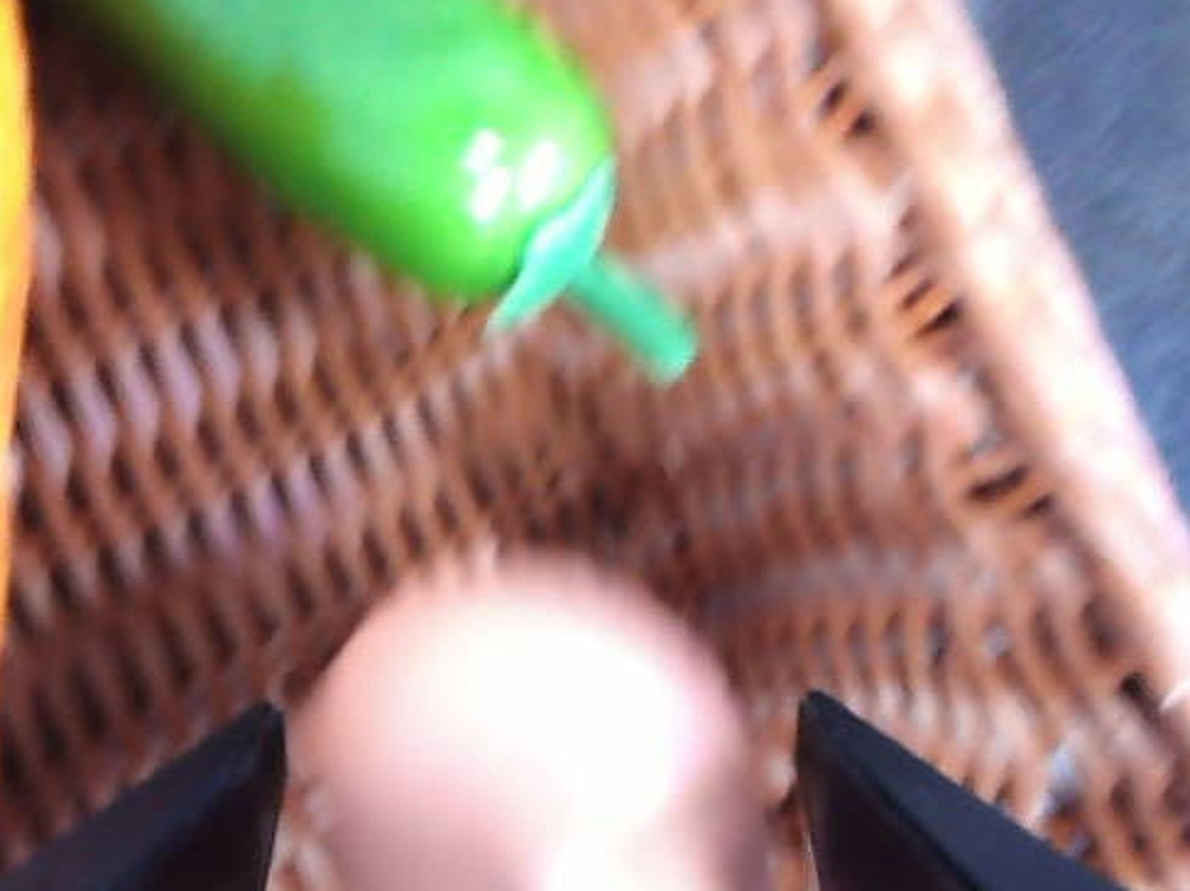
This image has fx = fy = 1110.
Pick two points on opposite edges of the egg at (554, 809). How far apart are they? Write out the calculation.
Physical size ≈ 4.1 cm
Opposite edges: (344, 877), (747, 747)
Size in the image = √((747 - 344)² + (877 - 747)²) = 423 px
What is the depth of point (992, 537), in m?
0.12
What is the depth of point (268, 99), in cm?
11.7
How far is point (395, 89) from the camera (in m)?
0.11
